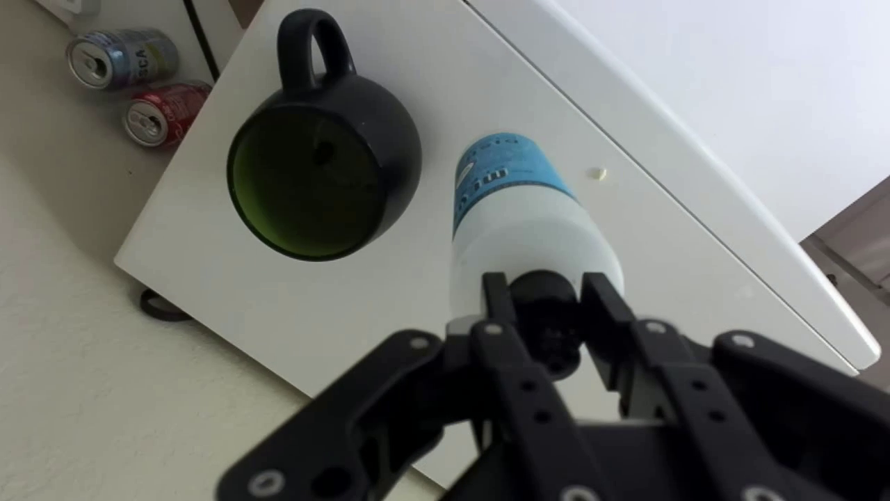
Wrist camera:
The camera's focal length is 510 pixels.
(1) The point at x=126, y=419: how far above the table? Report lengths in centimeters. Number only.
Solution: 9.5
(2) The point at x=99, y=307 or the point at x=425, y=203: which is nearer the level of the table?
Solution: point at x=425, y=203
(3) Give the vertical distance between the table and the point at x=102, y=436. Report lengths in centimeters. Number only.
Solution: 11.4
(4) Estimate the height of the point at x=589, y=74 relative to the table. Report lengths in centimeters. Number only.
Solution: 0.0
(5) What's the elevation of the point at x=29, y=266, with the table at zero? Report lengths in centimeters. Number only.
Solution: 1.9
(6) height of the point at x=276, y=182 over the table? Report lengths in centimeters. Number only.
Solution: 6.8
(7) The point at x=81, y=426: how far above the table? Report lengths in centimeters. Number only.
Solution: 11.3
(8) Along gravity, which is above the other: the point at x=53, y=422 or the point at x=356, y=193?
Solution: point at x=53, y=422
